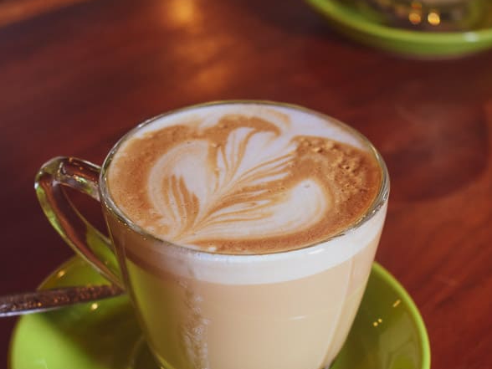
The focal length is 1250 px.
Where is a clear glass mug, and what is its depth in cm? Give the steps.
Pixel: (223, 294)
Endpoints: (40, 204), (341, 342)
Size in pixels = √((341 - 40)² + (342 - 204)²) = 331 px
Real size ≈ 10.8 cm
Depth = focal length × real size / size in pixels = 1250 × 10.8 / 331 = 40.8 cm
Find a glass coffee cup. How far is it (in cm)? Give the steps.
Pixel: (232, 242)
Endpoints: (116, 144), (345, 337)
Size in pixels = √((345 - 116)² + (337 - 144)²) = 299 px
Real size ≈ 9.8 cm
Depth = focal length × real size / size in pixels = 1250 × 9.8 / 299 = 41.0 cm
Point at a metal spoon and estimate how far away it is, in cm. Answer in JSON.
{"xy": [24, 304], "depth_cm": 43.6}
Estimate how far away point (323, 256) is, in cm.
38.3
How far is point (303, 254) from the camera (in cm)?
37.7
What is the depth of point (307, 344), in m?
0.41
